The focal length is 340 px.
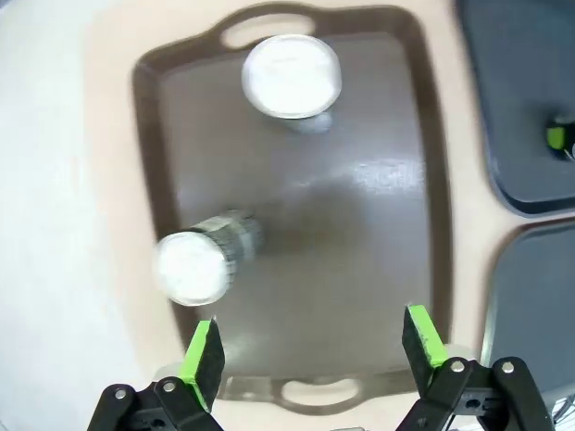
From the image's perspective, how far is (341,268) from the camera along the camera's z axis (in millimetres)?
323

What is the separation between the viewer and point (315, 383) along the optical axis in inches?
13.85

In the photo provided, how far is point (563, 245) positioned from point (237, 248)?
35.2 cm

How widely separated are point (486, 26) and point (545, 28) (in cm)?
8.5

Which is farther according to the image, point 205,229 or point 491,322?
point 491,322

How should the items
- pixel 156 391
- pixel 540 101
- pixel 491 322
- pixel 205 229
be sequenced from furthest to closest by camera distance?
pixel 491 322 > pixel 540 101 > pixel 205 229 > pixel 156 391

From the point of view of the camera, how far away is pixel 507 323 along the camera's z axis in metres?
0.31

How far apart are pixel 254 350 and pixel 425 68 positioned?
34.1 centimetres

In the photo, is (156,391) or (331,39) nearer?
(156,391)

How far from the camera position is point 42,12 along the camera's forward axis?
31.4 cm

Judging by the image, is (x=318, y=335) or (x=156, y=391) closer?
(x=156, y=391)

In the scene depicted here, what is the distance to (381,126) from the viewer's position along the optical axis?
294 mm

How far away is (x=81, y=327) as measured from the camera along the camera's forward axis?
39.3 cm

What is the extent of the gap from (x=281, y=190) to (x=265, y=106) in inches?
5.22

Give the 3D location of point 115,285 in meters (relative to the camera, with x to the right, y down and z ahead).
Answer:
(-0.211, 0.086, 0.368)

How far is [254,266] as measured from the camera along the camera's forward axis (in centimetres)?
33.5

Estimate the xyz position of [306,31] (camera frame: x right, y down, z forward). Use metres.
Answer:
(0.018, -0.173, 0.285)

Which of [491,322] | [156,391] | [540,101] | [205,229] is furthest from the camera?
[491,322]

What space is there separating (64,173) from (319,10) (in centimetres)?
34.4

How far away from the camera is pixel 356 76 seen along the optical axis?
288 millimetres

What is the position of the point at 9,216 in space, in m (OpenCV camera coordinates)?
(-0.414, -0.001, 0.378)

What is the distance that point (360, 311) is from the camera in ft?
1.08

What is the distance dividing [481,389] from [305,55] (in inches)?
7.32
